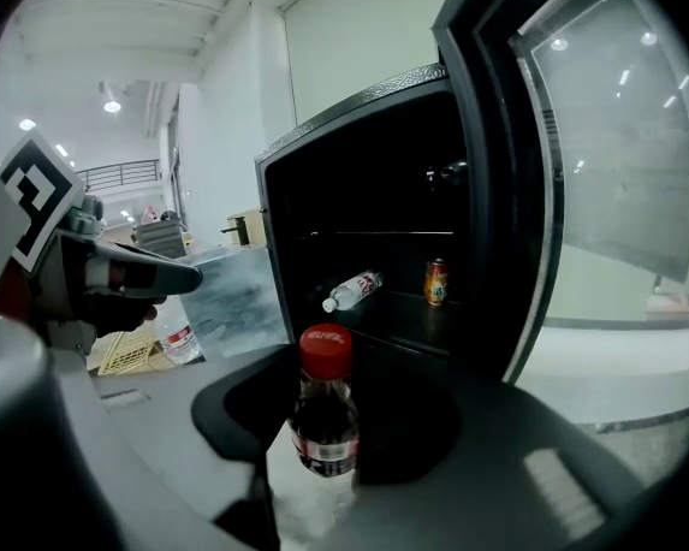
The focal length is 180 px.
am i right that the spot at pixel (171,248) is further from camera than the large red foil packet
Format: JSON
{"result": null}
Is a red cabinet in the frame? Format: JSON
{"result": false}
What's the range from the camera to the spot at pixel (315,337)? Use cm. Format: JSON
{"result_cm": 10.3}
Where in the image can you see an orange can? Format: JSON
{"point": [435, 282]}
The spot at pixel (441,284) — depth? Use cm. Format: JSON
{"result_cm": 40.6}
